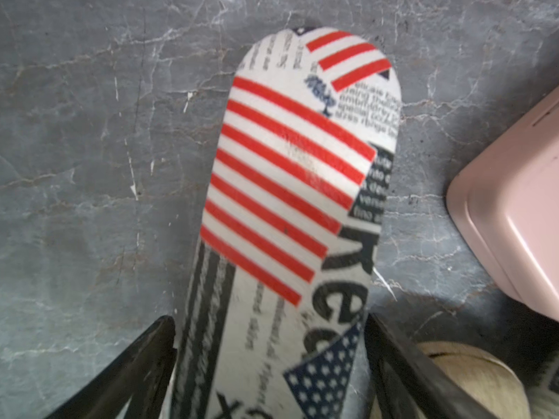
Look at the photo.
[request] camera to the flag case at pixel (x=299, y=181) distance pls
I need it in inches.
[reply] approximately 2.5 inches
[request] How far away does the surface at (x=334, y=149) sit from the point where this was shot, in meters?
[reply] approximately 0.063 meters
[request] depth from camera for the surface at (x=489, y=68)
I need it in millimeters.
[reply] approximately 113 millimeters
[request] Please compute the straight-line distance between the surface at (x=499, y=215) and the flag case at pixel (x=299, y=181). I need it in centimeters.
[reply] approximately 8.4 centimeters
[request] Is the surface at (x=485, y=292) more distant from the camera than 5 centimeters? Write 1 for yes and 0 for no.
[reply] 1
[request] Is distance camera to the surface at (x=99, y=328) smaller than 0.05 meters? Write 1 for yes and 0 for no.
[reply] 0
